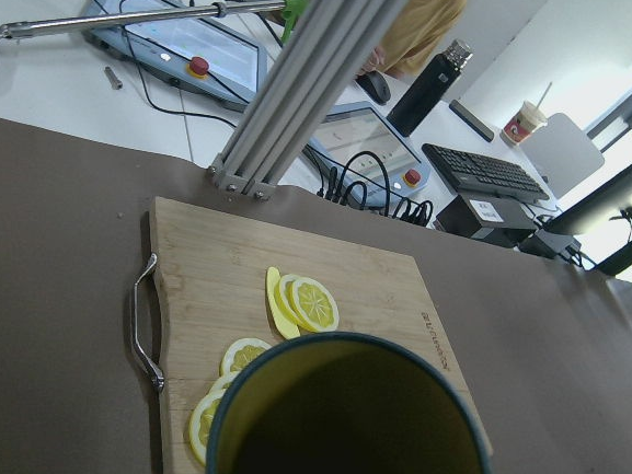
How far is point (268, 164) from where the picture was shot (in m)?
0.515

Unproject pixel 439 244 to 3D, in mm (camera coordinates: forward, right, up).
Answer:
(724, 175, -11)

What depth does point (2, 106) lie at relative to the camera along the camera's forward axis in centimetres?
57.6

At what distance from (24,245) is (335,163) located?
540mm

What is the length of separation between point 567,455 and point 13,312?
58.4 centimetres

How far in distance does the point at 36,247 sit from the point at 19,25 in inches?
15.94

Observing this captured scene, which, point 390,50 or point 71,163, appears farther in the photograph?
point 390,50

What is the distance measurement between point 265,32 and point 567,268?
76.7cm

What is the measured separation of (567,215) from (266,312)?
66.2 cm

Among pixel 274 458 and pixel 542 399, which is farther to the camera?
pixel 542 399

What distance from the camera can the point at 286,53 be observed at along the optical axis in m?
0.438

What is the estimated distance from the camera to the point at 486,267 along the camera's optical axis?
0.764 meters

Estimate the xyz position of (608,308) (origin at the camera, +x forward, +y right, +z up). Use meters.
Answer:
(0.936, 0.535, -0.130)

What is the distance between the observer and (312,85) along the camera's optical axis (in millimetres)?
455

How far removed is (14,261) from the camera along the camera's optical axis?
358 mm

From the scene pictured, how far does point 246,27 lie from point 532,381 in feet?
2.721

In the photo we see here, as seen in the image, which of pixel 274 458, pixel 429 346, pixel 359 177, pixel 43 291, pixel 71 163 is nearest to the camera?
pixel 274 458

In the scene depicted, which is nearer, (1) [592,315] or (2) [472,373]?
(2) [472,373]

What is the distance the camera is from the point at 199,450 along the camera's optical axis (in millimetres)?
323

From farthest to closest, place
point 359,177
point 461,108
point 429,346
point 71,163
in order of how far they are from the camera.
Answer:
point 461,108 → point 359,177 → point 429,346 → point 71,163

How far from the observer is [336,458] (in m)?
0.219

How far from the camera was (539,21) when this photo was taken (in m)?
2.102

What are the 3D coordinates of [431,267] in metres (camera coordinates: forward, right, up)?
(0.672, 0.151, -0.040)
